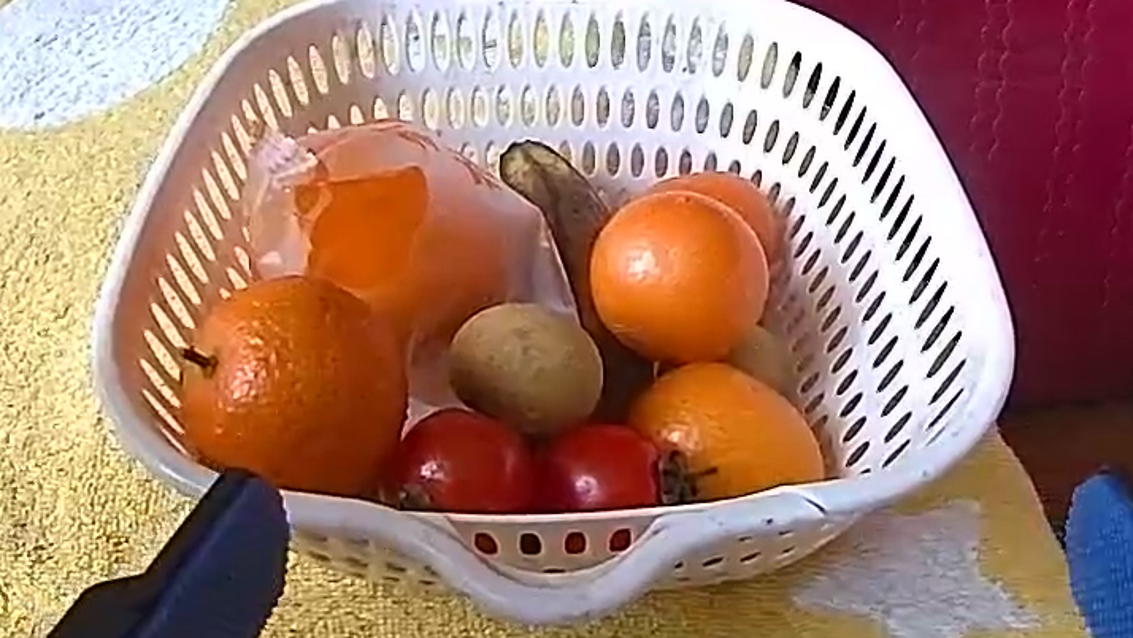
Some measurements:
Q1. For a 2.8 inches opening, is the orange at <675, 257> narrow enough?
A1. yes

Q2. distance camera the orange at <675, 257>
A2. approx. 19.7 centimeters

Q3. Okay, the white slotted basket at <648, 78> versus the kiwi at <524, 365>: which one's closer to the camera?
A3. the kiwi

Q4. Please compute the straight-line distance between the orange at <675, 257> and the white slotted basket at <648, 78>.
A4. approx. 8.6 centimeters

